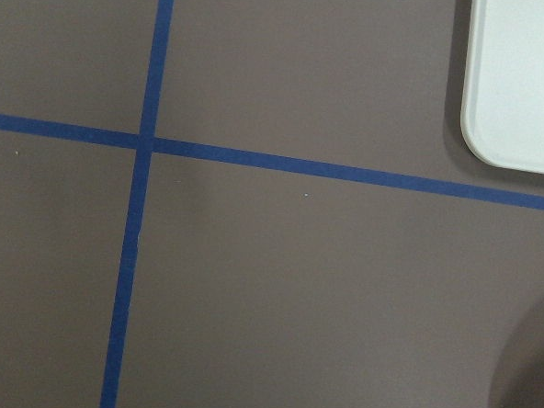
- range to point [238, 329]: 11 inches
- point [134, 342] depth: 11 inches
- point [82, 253] camera distance: 11 inches
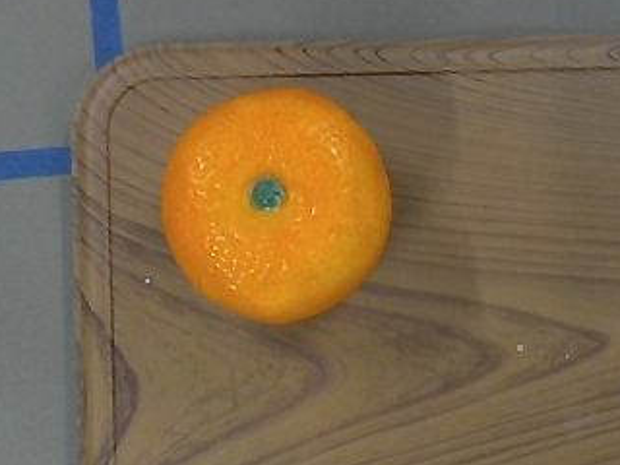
- range to point [165, 330]: 12 inches
- point [589, 330] depth: 12 inches
- point [14, 454] camera distance: 12 inches
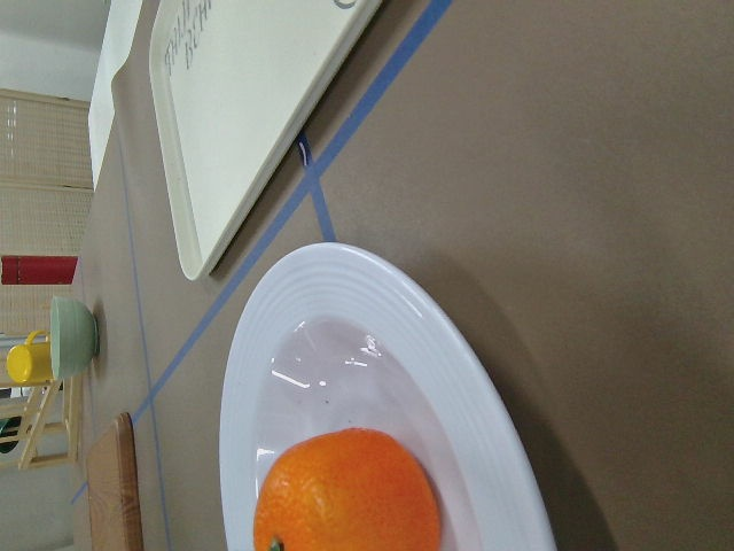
- range to point [212, 408]: 16 inches
- point [555, 102] depth: 6 inches
- point [243, 400] camera distance: 11 inches
